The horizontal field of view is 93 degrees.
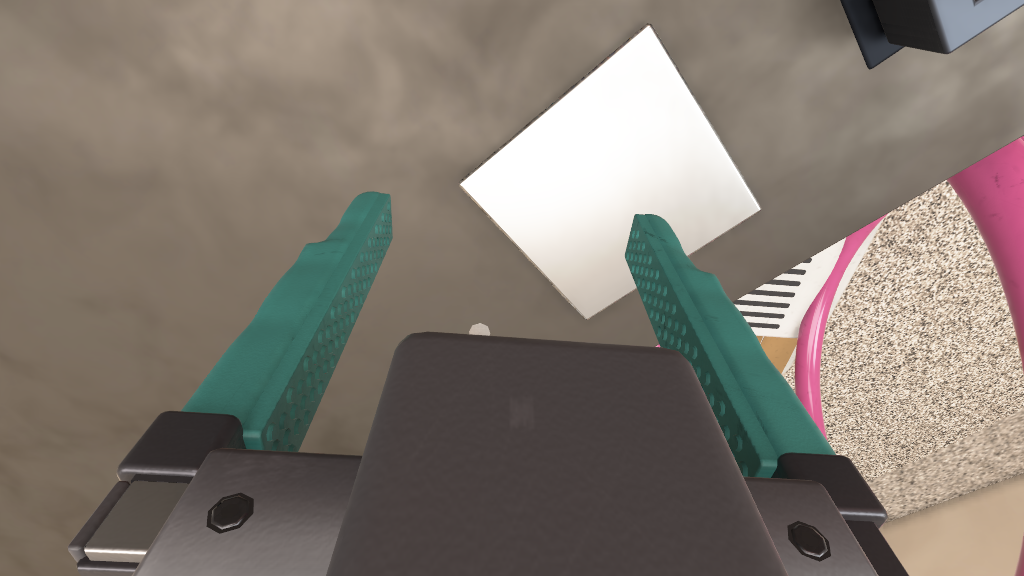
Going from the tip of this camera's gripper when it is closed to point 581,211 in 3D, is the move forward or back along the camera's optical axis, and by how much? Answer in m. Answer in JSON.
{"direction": "forward", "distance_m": 0.125}

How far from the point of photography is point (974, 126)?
0.27 metres

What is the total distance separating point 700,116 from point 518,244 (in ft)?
0.41

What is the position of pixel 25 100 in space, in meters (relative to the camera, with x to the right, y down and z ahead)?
(-0.260, -0.100, 0.261)

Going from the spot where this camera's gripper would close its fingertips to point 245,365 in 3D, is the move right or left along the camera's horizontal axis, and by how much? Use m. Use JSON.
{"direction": "left", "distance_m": 0.048}

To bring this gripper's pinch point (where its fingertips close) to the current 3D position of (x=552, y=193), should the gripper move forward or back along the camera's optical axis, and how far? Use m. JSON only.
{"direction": "forward", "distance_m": 0.118}

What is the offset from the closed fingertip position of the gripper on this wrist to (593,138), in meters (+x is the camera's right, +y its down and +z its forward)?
(0.045, -0.061, 0.101)

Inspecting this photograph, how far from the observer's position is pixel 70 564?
0.52 metres

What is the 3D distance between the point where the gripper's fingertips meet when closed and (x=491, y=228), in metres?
0.14

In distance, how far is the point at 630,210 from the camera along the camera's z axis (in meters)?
0.29

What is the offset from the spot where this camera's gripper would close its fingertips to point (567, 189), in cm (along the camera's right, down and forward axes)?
(3.2, -3.6, 11.7)

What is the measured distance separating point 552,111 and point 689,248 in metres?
0.12

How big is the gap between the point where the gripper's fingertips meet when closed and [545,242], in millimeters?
138

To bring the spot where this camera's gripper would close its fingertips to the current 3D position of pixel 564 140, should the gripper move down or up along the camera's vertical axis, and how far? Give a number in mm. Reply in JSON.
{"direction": "up", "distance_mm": 60}

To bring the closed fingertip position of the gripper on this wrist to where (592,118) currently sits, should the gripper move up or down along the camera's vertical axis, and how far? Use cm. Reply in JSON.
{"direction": "up", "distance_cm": 7.0}

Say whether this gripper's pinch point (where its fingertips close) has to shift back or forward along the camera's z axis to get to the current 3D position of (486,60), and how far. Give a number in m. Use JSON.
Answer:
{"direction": "forward", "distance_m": 0.084}

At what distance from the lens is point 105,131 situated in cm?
27.0

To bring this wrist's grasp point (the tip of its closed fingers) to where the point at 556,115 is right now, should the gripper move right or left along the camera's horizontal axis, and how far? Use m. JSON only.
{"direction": "right", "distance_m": 0.024}

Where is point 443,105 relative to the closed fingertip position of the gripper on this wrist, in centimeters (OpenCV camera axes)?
(-3.7, -7.7, 9.6)
